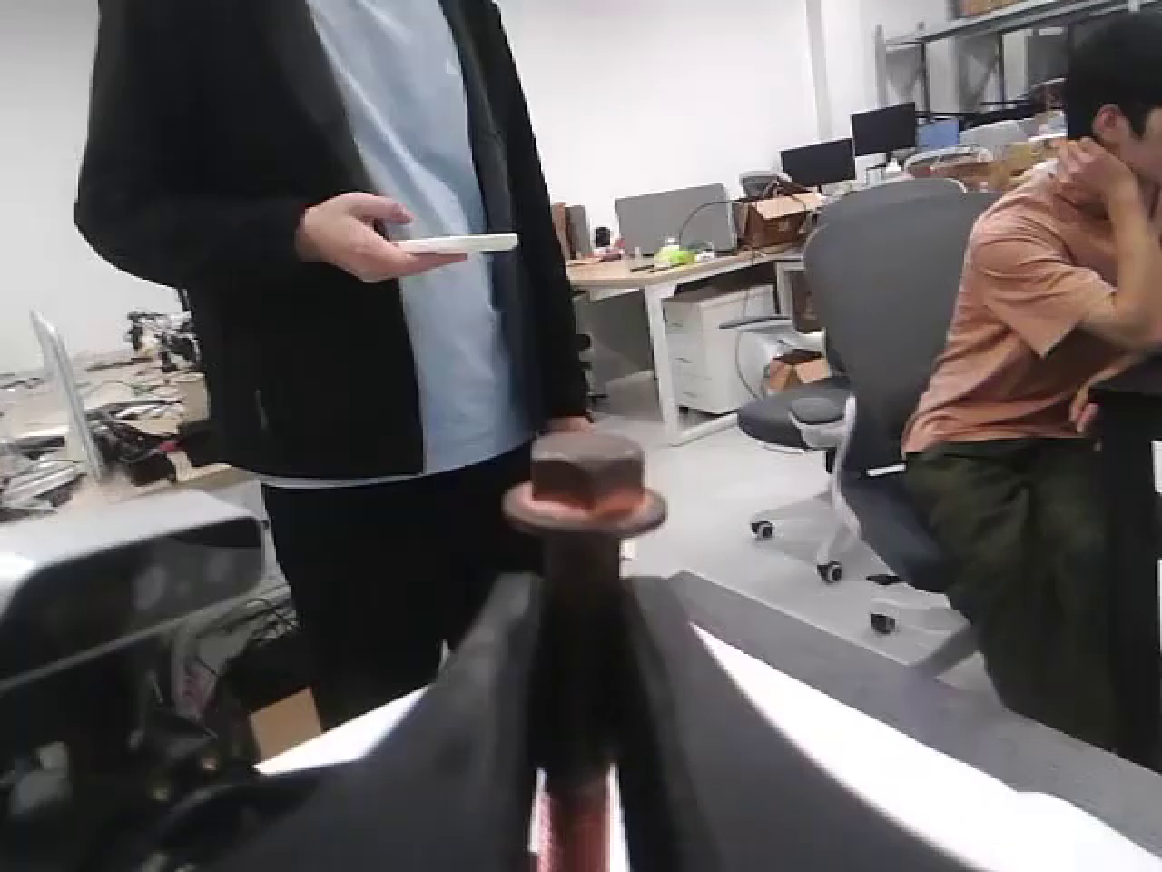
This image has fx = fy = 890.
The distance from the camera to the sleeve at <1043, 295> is 137 cm.
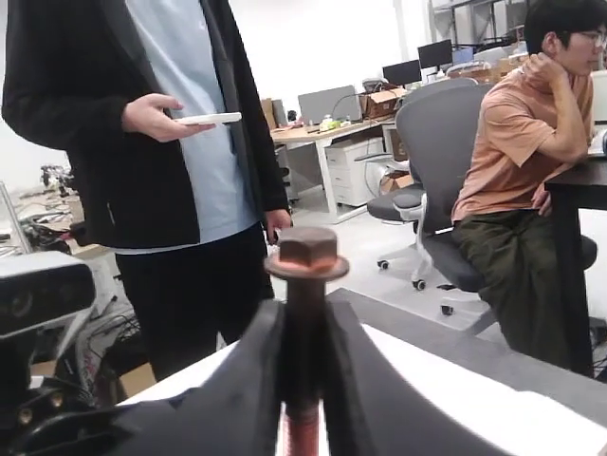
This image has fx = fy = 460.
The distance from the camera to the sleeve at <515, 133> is 140 cm.
